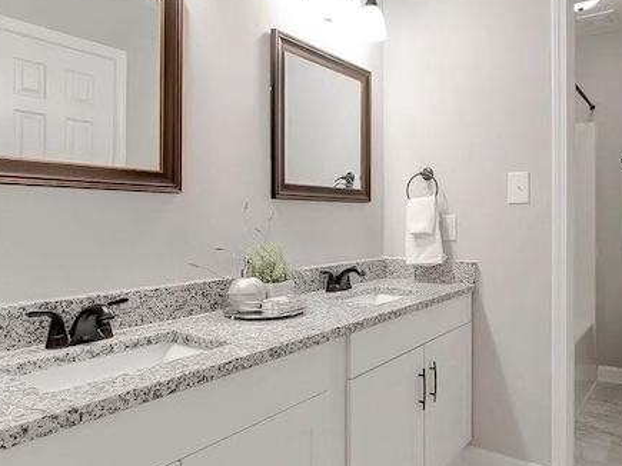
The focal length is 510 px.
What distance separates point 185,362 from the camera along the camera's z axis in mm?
1094

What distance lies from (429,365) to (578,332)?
4.87 feet

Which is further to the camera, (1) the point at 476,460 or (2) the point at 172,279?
(1) the point at 476,460

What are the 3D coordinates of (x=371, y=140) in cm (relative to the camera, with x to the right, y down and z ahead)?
(30, -46, 248)

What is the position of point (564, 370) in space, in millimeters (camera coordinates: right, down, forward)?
(1056, 575, 2062)

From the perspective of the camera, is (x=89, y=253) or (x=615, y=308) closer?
(x=89, y=253)

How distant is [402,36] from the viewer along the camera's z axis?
250 centimetres

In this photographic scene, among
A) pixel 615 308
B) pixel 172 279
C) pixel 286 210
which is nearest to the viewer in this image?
pixel 172 279

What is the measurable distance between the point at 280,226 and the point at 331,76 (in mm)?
732

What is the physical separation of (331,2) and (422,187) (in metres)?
0.97

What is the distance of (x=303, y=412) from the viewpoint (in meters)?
1.34

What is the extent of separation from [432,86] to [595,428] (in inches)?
81.0

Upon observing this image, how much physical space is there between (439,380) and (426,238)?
25.9 inches

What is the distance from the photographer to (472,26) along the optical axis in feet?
7.44

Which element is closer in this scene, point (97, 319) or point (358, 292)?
point (97, 319)

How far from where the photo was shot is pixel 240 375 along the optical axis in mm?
1160

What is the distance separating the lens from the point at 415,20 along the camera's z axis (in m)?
2.46

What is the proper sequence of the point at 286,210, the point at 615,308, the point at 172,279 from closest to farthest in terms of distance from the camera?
the point at 172,279 < the point at 286,210 < the point at 615,308

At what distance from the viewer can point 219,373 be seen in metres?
1.09

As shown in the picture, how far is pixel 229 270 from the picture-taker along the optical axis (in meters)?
1.77

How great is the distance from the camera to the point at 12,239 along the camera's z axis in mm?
1251

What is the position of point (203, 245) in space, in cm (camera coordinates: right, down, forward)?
(-35, 4, 169)

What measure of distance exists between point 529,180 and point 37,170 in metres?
1.82
